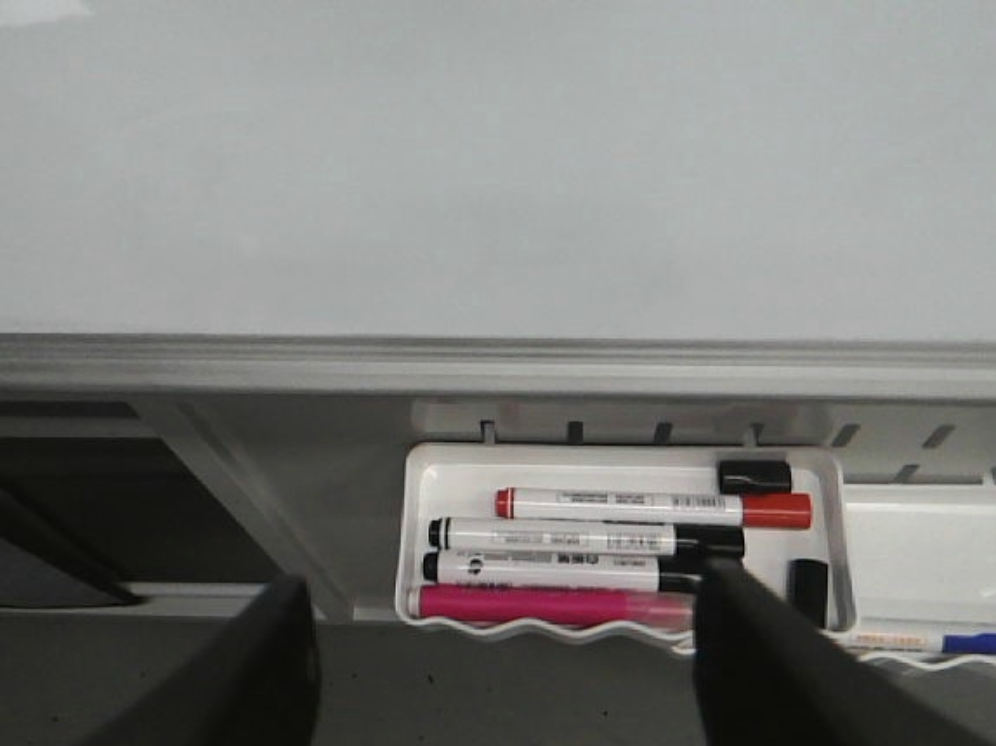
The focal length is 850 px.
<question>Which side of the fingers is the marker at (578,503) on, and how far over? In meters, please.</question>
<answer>0.036 meters right to line up with the marker at (578,503).</answer>
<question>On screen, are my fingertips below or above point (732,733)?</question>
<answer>The fingertips appear above point (732,733) in the photo.</answer>
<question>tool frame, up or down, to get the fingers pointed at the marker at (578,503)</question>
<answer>To aim directly at the marker at (578,503), the end effector must shift, in its own frame, down.</answer>
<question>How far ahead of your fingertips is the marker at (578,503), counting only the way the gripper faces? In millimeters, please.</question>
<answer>Something like 250 millimeters.</answer>
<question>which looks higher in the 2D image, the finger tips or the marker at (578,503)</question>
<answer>In the 2D image, the marker at (578,503) appears higher than the finger tips.</answer>
